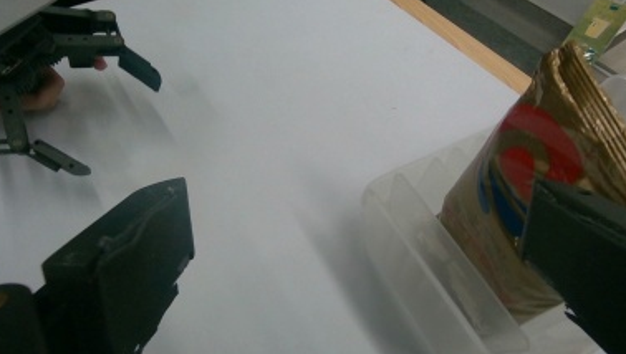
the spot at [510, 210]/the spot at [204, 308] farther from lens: The spot at [204, 308].
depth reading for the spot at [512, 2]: 1.435 meters.
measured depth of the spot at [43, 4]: 0.255 meters.
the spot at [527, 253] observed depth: 0.088 meters.
